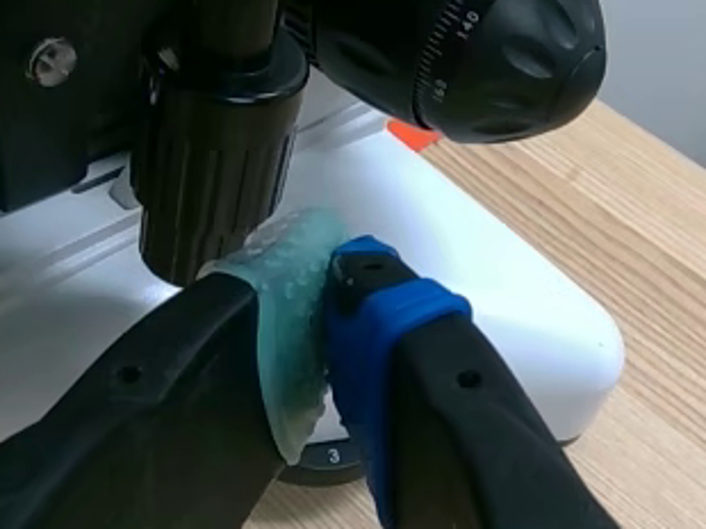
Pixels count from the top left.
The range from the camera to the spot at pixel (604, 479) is 0.267 m.
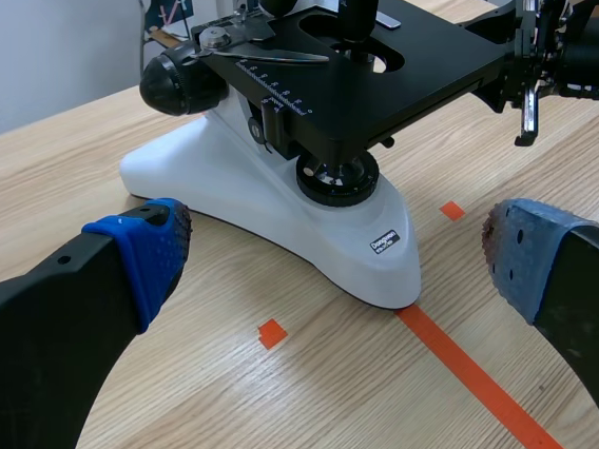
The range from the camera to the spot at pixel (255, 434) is 0.277 m.
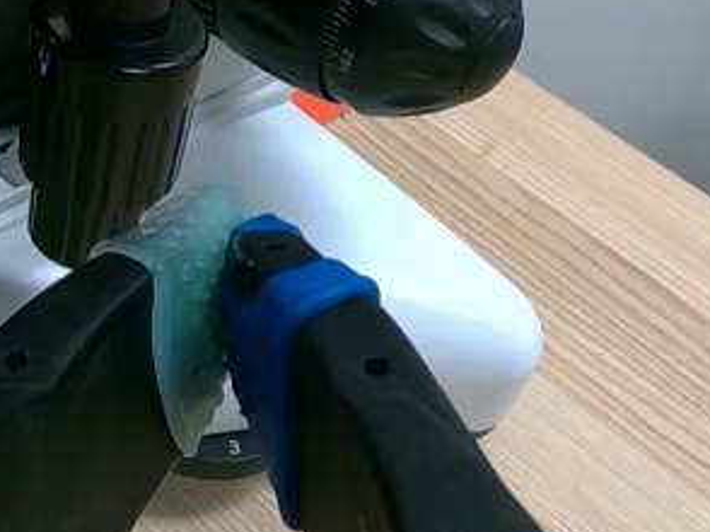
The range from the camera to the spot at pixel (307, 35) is 0.177 m.
